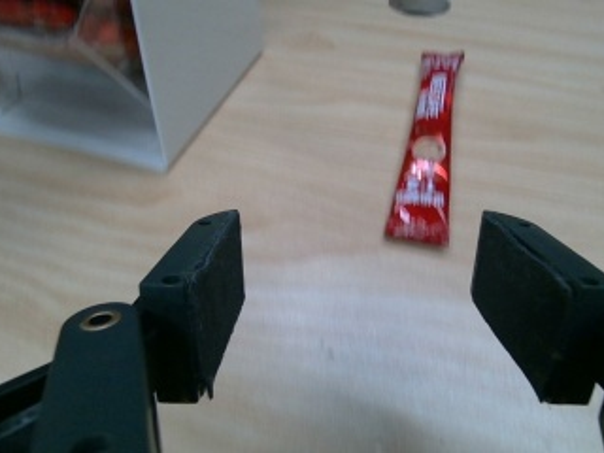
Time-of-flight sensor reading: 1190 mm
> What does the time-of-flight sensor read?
1190 mm
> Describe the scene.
A narrow, shiny red packet lies on a pale wood-grain table, beyond two black gripper jaws. At the upper left is part of a white box-like container with reddish items inside. A small part of a grey object shows at the top edge.
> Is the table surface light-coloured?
Yes, it is light.
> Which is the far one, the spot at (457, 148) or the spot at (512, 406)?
The farther one is the spot at (457, 148).
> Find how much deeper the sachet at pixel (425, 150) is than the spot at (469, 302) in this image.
It's 4.8 cm farther away.
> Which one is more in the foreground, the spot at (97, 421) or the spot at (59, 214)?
The nearer one is the spot at (97, 421).
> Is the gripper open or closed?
The gripper is open, with its two jaws apart.
